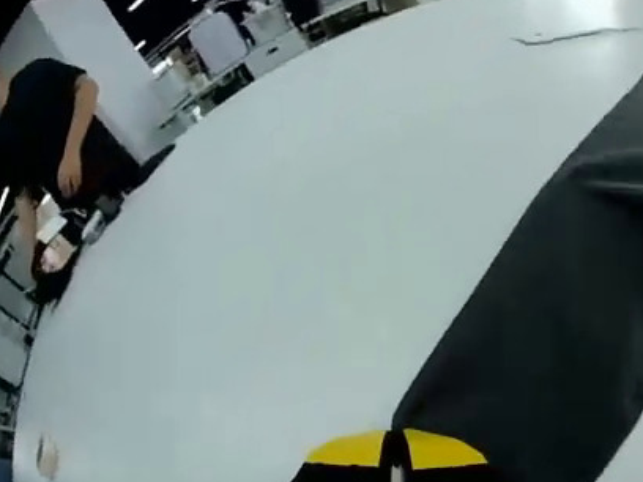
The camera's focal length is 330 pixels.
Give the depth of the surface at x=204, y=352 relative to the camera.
0.238 m
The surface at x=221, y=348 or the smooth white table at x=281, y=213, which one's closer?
The surface at x=221, y=348
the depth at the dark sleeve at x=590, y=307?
0.111 m
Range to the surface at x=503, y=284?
0.142 m
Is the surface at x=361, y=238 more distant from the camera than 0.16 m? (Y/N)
Y
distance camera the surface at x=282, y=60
1.963 m
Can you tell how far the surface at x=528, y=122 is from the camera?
0.217 m
